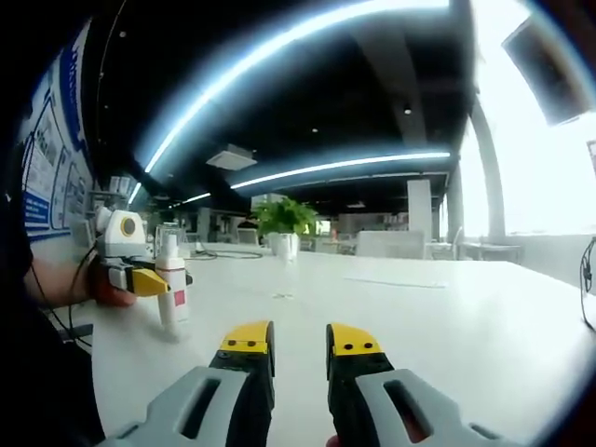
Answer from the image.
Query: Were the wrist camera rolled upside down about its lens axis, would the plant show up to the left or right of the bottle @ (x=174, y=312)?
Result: left
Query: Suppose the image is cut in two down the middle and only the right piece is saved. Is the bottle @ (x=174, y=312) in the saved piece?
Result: no
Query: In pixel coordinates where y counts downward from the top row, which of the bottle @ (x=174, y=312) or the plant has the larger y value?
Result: the bottle
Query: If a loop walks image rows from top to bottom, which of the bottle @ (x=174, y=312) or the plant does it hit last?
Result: the bottle
